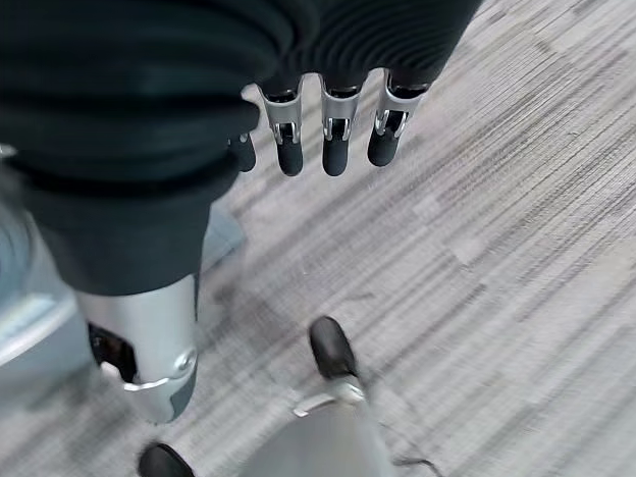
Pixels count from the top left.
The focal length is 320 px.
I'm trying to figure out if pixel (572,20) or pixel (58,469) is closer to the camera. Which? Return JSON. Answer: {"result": "pixel (58,469)"}
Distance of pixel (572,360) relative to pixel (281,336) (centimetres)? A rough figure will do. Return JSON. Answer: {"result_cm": 49}
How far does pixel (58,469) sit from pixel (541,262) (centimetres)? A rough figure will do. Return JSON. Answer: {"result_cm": 92}
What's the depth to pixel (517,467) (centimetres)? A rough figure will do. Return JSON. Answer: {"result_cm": 51}
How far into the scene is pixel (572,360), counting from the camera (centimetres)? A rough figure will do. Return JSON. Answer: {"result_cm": 55}
